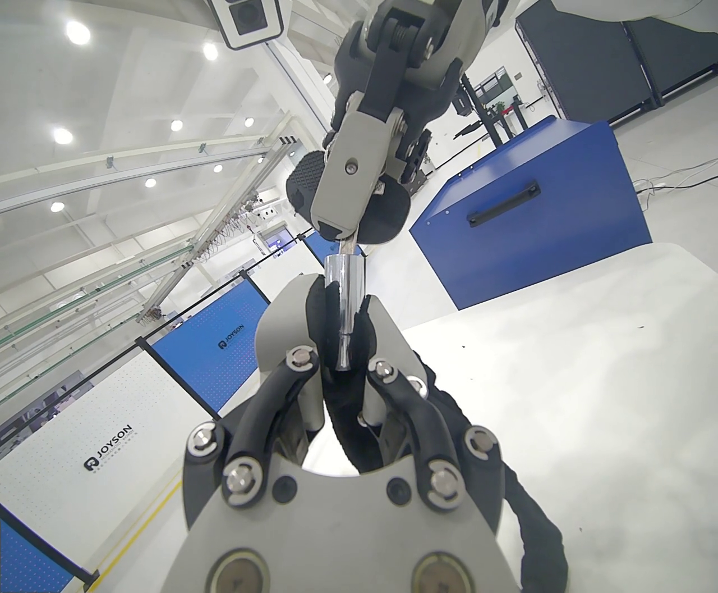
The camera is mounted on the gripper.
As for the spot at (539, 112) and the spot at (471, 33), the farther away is the spot at (539, 112).
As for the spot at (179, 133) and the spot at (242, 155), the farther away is the spot at (242, 155).
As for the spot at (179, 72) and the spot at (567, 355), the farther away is the spot at (179, 72).
